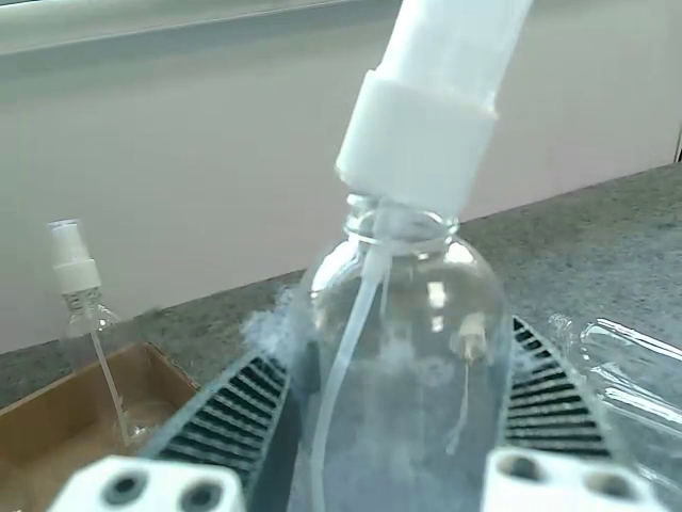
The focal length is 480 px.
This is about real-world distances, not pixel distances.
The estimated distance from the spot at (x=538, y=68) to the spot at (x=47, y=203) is 47.7 centimetres.
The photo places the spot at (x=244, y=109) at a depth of 41.5 centimetres.
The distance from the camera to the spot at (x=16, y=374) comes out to 39.9 centimetres.
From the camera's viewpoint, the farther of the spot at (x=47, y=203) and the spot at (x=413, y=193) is the spot at (x=47, y=203).
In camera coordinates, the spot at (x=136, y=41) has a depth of 37.0 centimetres.
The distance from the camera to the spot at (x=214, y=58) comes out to 39.3 centimetres.
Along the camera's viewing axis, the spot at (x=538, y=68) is 49.5 centimetres out.
